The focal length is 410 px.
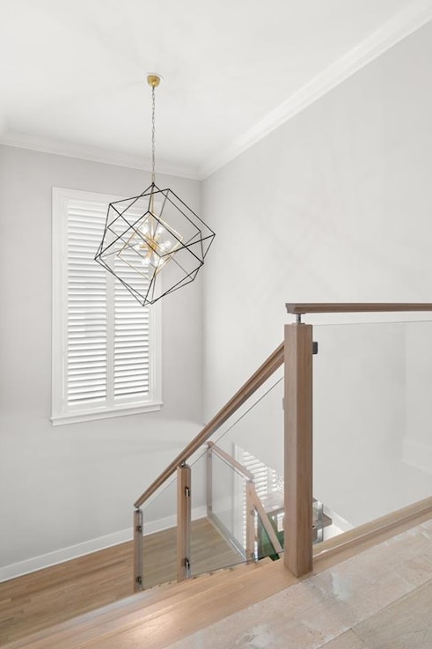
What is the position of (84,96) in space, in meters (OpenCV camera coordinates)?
(-0.97, -1.68, 2.98)

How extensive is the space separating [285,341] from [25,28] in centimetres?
226

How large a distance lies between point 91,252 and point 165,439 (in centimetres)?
205

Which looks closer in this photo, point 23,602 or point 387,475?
point 387,475

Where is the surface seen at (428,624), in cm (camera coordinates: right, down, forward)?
(60, 85, 120)

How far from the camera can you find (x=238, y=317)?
150 inches

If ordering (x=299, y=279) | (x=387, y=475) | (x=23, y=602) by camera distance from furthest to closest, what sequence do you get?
(x=23, y=602), (x=299, y=279), (x=387, y=475)

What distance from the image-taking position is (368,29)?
7.00ft

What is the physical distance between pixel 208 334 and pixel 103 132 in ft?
7.16

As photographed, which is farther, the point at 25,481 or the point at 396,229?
the point at 25,481

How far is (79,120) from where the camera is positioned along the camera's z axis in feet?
11.0

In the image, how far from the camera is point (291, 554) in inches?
58.0

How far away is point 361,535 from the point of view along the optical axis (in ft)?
5.42

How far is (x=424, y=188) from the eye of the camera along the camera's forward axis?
202cm

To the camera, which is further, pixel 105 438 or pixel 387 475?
pixel 105 438

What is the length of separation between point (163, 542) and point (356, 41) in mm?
3327

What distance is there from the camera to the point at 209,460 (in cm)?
227

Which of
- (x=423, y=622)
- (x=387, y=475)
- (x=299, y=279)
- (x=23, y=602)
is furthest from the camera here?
(x=23, y=602)

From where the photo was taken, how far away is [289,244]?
10.1ft

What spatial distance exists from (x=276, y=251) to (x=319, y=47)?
141cm

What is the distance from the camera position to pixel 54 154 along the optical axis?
12.4 feet

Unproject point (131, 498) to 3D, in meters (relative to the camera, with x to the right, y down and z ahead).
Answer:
(-0.83, 1.73, 4.33)

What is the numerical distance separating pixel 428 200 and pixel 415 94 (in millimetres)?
578
